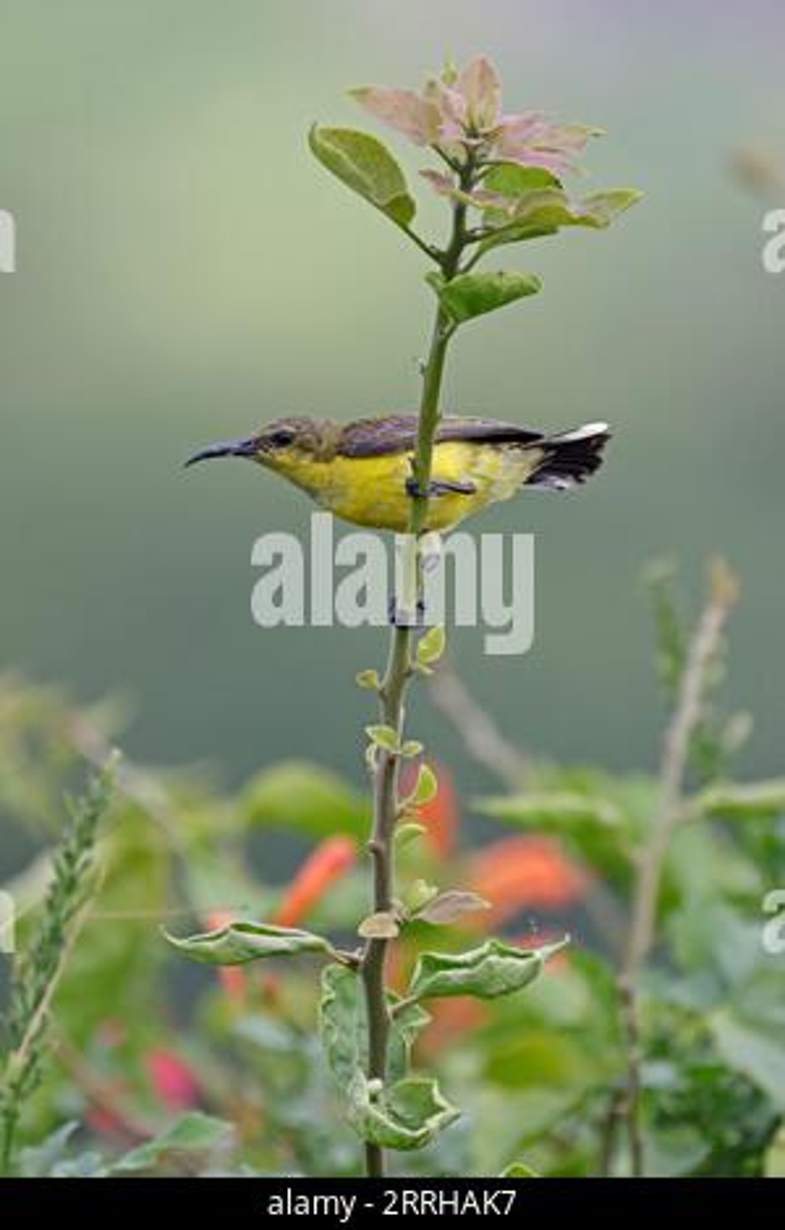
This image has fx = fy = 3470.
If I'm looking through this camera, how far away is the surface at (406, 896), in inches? About 35.4 in.
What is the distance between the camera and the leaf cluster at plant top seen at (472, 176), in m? Estimated at 0.839 m.
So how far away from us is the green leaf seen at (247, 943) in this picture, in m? The camera is 0.872 m from the green leaf seen at (247, 943).
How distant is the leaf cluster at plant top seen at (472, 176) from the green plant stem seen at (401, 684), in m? Approximately 0.128 m.
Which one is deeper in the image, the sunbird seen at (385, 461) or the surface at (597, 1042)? Probably the surface at (597, 1042).
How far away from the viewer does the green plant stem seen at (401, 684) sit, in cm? Maybe 86.9 cm.
